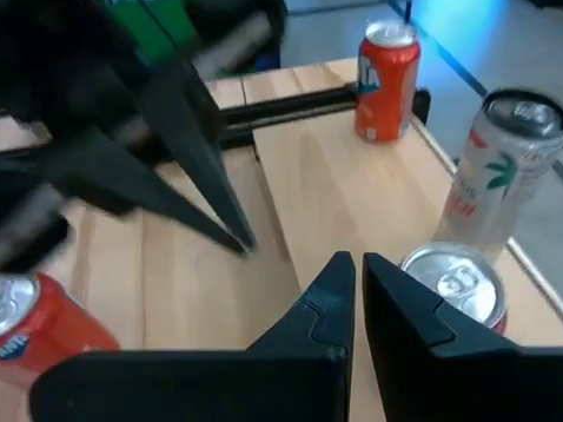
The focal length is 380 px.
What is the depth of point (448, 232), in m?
0.322
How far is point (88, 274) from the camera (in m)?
0.398
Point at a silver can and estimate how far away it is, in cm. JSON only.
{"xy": [521, 125], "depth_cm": 23.4}
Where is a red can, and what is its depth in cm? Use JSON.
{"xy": [390, 48], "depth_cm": 37.8}
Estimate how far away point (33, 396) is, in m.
0.034
